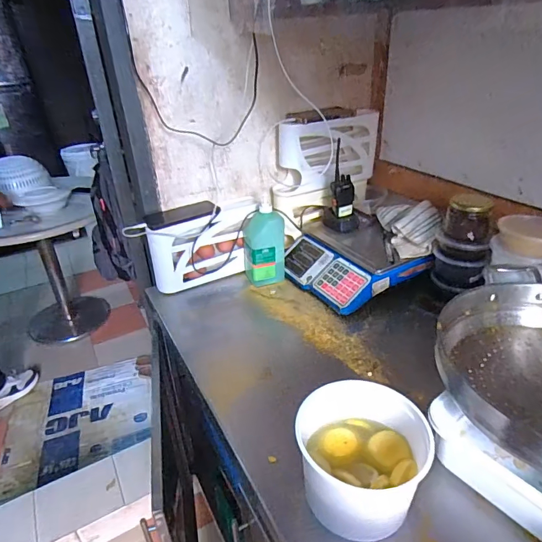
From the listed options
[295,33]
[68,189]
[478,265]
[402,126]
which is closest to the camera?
[478,265]

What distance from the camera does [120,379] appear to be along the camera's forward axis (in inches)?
74.91

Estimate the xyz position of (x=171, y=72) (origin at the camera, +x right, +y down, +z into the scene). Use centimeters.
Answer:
(-20.5, -40.9, 84.5)

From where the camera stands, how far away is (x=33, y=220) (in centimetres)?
181.2

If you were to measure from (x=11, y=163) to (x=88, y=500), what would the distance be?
1.486m

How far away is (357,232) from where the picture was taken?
3.444 ft

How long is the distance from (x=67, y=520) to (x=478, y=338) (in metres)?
1.303

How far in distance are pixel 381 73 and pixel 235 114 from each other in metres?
0.414

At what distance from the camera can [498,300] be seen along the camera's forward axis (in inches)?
27.56

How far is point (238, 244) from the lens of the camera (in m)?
1.035

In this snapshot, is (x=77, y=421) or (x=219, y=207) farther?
(x=77, y=421)

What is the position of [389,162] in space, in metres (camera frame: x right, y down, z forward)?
(0.325, -0.297, 1.125)

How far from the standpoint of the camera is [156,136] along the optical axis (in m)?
0.889

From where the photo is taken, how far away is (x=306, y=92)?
0.995 m

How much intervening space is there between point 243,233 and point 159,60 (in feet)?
1.342

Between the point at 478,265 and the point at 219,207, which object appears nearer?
the point at 478,265

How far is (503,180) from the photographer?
0.863 metres

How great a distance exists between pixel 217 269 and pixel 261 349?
257mm

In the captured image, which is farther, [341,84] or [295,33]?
[341,84]

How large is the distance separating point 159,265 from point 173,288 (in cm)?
6.6

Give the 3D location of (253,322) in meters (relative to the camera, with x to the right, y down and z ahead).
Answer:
(-0.045, 0.129, 1.018)

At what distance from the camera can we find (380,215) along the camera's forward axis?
1014 millimetres

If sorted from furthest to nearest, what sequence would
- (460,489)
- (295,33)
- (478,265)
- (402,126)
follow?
(402,126), (295,33), (478,265), (460,489)
